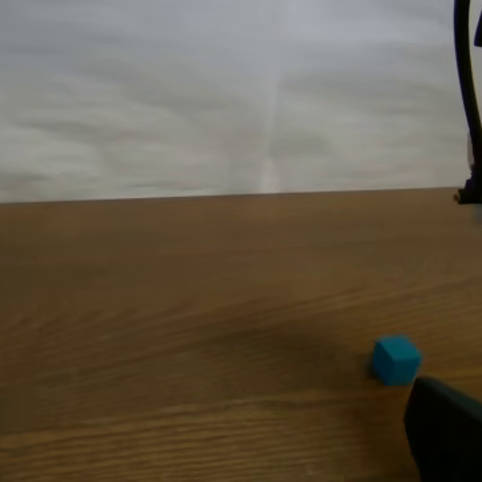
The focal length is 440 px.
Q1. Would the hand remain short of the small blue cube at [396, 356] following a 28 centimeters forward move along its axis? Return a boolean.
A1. false

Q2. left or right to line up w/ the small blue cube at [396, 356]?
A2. right

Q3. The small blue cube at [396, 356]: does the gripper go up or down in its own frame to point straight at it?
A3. down

